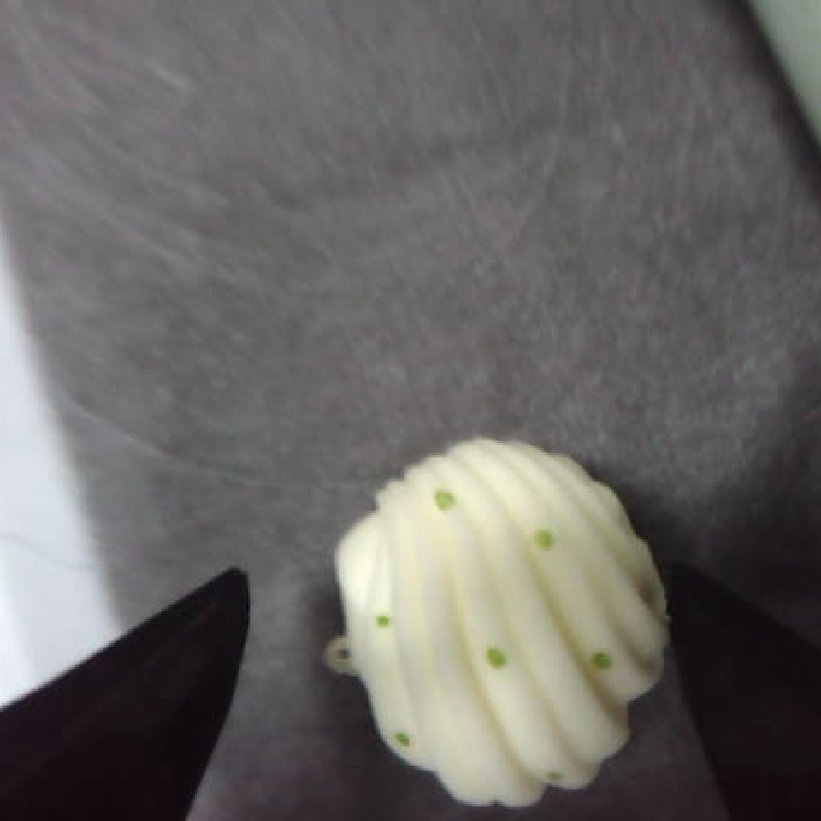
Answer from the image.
[INFO] tool tip to the twisted bun at x=496, y=642: 0.016 metres
